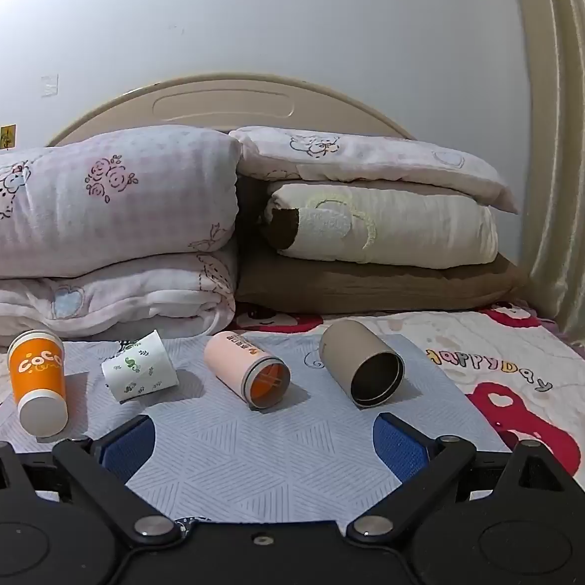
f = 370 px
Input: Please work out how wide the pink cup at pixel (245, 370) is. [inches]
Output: 2.5 in.
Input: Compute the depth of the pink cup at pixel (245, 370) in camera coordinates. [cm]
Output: 41.8 cm.
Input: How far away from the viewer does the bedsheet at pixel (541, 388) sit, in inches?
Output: 19.1 in.
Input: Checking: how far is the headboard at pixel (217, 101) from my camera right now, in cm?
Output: 91.4 cm.
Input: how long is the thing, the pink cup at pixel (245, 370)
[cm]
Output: 12.2 cm.
